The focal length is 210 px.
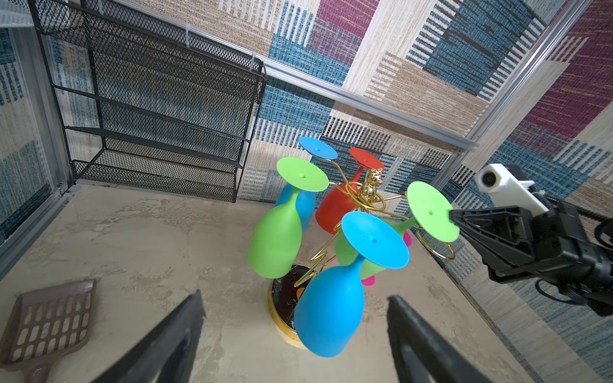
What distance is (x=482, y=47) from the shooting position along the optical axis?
2.002 ft

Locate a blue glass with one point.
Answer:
(328, 308)

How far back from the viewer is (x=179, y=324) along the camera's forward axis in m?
0.077

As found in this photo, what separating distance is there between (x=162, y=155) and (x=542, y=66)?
3.709 ft

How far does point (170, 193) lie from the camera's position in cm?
60.8

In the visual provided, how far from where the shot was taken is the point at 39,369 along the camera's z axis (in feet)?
0.898

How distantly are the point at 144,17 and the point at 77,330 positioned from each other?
506mm

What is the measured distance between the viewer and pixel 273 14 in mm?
468

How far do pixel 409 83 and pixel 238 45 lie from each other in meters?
0.484

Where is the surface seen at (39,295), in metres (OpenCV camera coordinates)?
(-0.395, 0.161, 0.332)

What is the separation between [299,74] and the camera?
1.660 ft

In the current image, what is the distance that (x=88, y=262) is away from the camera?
0.402 meters

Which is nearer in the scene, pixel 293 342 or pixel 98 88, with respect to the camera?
pixel 293 342

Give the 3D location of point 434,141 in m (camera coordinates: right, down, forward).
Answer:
(0.515, -0.150, 0.784)

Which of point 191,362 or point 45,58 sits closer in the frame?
point 191,362

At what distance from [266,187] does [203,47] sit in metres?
0.405

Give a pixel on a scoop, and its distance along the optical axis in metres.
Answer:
[49,318], 0.319 metres

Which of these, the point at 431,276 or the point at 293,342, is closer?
the point at 293,342

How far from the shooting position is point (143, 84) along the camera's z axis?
49.3cm
